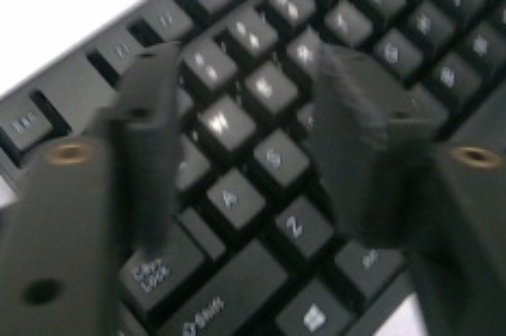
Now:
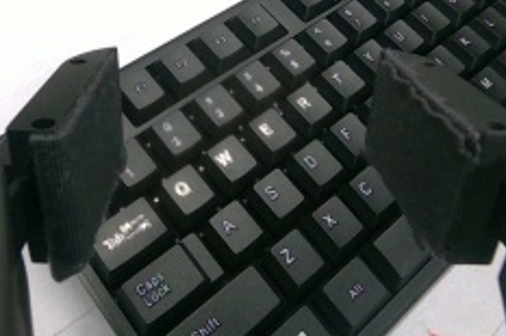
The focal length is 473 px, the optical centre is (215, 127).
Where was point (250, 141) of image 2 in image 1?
[247, 102]
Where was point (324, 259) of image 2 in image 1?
[334, 226]
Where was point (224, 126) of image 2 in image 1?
[217, 88]
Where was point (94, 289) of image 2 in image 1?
hidden
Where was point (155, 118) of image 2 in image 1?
hidden
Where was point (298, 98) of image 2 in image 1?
[298, 46]
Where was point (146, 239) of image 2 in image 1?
hidden
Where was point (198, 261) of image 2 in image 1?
[198, 239]
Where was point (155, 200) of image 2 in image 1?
hidden
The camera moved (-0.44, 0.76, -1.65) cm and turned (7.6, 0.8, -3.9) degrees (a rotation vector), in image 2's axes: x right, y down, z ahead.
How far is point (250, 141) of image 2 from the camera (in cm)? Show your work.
In image 1: (247, 102)
Lens distortion: small
Without the rotation = (247, 102) rotated by (-7.6, -0.8, 3.9) degrees = (240, 167)
Disparity in y = 167 - 141 = 26 px
Pixels from centre = 167 - 127 = 40 px
Depth = (focal length · move down - pixels from centre · move ahead) / disparity = (473 · 0.76 - 40 · (-1.65)) / 26 = (359.48 - (-66)) / 26 = 425.48 / 26 = 16.4 cm
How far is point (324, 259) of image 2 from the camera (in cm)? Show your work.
In image 1: (334, 226)
Lens distortion: small
Without the rotation = (334, 226) rotated by (-7.6, -0.8, 3.9) degrees = (322, 301)
Disparity in y = 301 - 259 = 42 px
Pixels from centre = 301 - 127 = 174 px
Depth = (focal length · move down - pixels from centre · move ahead) / disparity = (473 · 0.76 - 174 · (-1.65)) / 42 = (359.48 - (-287.1)) / 42 = 646.58 / 42 = 15.4 cm
